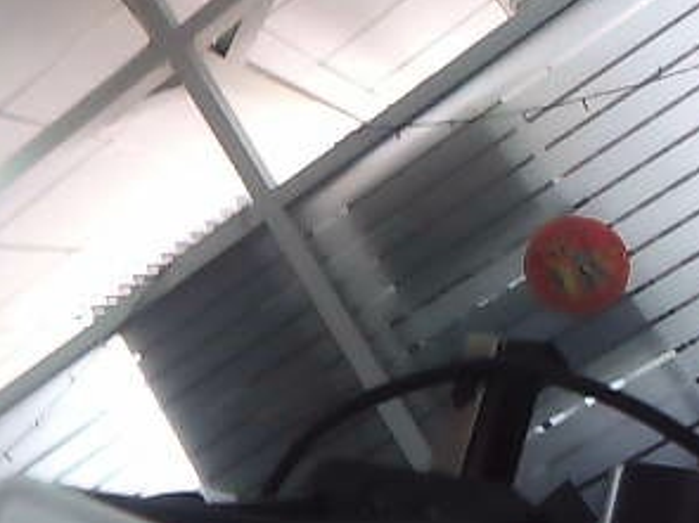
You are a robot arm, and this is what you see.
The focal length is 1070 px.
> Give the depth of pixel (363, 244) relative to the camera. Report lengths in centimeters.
198.4
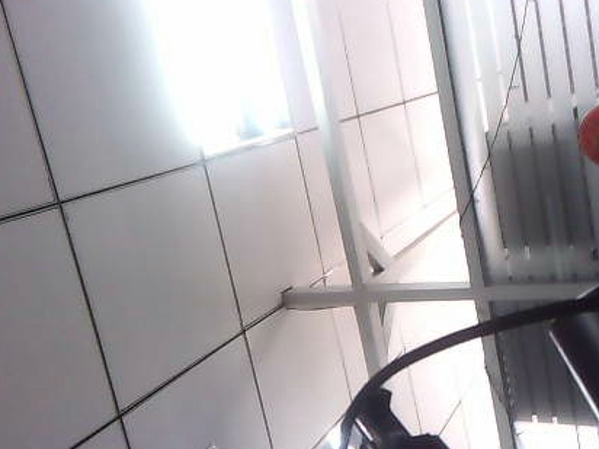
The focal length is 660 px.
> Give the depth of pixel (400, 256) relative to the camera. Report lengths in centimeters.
232.4
